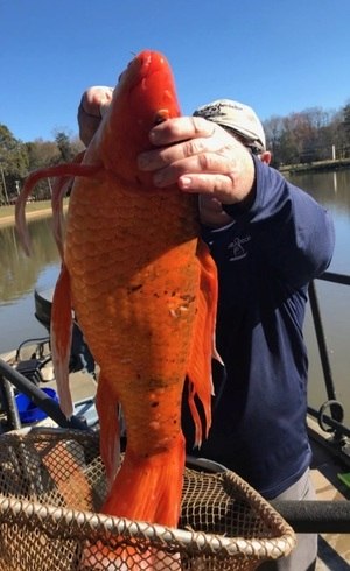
The gray baseball cap is at a depth of 1.84 m.
The navy blue sweatshirt is at a depth of 1.85 m.
Point (240, 418) is at a depth of 1.84 m.
Point (315, 227) is at a depth of 1.64 m.
Point (174, 437) is at a depth of 1.51 m.
Point (277, 307) is at a depth of 1.85 m.
